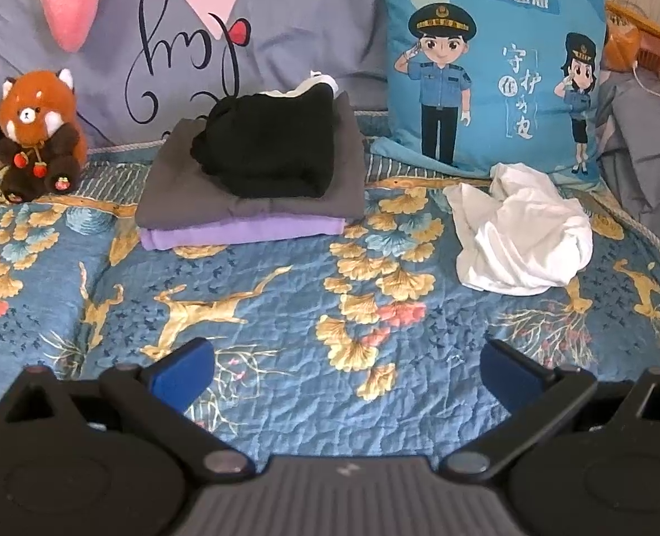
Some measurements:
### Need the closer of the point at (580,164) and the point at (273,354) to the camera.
The point at (273,354).

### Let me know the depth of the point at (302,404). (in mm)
388mm.

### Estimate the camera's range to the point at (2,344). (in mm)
425mm.

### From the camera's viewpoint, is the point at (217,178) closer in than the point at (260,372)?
No.

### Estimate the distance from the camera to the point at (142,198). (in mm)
493mm.

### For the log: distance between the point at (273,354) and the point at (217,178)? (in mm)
218mm.

